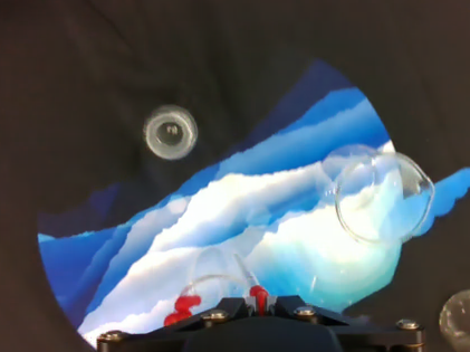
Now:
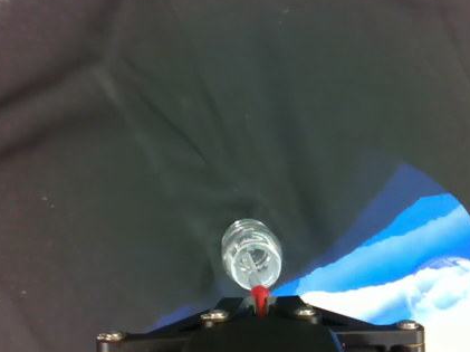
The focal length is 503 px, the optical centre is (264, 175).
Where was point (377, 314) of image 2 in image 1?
[290, 197]
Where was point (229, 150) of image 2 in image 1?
[154, 39]
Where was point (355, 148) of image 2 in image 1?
[272, 42]
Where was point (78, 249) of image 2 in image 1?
[14, 128]
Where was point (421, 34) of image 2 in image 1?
out of view
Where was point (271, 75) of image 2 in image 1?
out of view
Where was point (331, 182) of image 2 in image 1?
[249, 74]
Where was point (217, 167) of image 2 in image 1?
[142, 55]
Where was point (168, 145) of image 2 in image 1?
[95, 33]
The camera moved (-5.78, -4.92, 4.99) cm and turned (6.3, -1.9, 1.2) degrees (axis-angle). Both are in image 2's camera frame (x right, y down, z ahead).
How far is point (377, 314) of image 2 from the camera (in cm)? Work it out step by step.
Same point in image 1: (290, 197)
Lens distortion: small
Corrected for the turn = (290, 197) rotated by (-6.3, 1.9, -1.2) degrees = (308, 252)
Disparity in x = 308 − 377 = -69 px
Pixels from centre = 308 − 264 = 44 px
Depth = (focal length × move right − pixels from centre × move ahead) / disparity = (503 × (-5.78) − 44 × 4.99) / (-69) = (-2907.34 − 219.56) / (-69) = -3126.9 / (-69) = 45.3 cm
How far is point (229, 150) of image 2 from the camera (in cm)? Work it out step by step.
Same point in image 1: (154, 39)
Lens distortion: small
Corrected for the turn = (154, 39) rotated by (-6.3, 1.9, -1.2) degrees = (172, 100)
Disparity in x = 172 − 229 = -57 px
Pixels from centre = 172 − 264 = -92 px
Depth = (focal length × move right − pixels from centre × move ahead) / disparity = (503 × (-5.78) − (-92) × 4.99) / (-57) = (-2907.34 − (-459.08)) / (-57) = -2448.26 / (-57) = 43.0 cm
